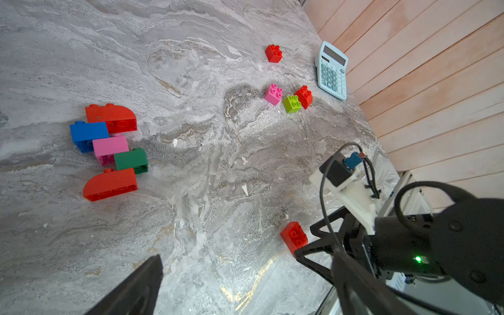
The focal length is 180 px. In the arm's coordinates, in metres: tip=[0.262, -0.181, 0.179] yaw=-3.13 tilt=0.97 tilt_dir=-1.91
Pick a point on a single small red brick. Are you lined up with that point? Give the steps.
Single small red brick: pixel (294, 237)
Spot straight below the gripper: (190, 252)
Error right in the image ≈ 0.161 m
Error up in the image ≈ 0.018 m
Image right, in the arm's axes = (cos(yaw), sin(yaw)) = (cos(-3.13), sin(-3.13)) = (-1.000, -0.012)
Image up, in the arm's axes = (-sin(yaw), cos(yaw)) = (0.012, -1.000)
Move = error right × image right + error up × image up = 0.161 × (-1.000, -0.012) + 0.018 × (0.012, -1.000) = (-0.161, -0.020) m
Goal = tip + move = (0.262, -0.181) + (-0.161, -0.020) = (0.101, -0.201) m
Distance to move = √((-0.161)² + (-0.020)²) = 0.162 m
Lined up (within 0.02 m)? 0.162 ≥ 0.02, so no
